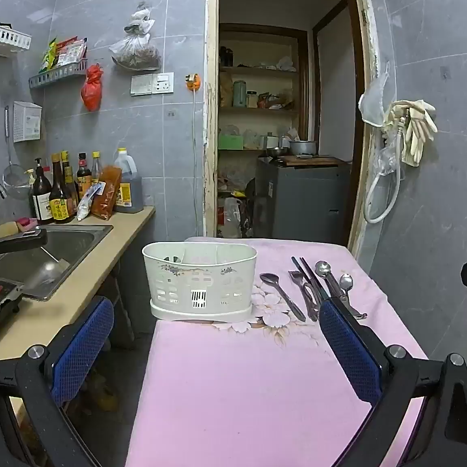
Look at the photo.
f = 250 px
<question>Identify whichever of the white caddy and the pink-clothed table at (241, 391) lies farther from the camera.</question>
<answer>The white caddy</answer>
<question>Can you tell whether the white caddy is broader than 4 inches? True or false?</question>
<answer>True</answer>
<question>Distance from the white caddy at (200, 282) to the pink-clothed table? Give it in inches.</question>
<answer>~7.0 inches</answer>
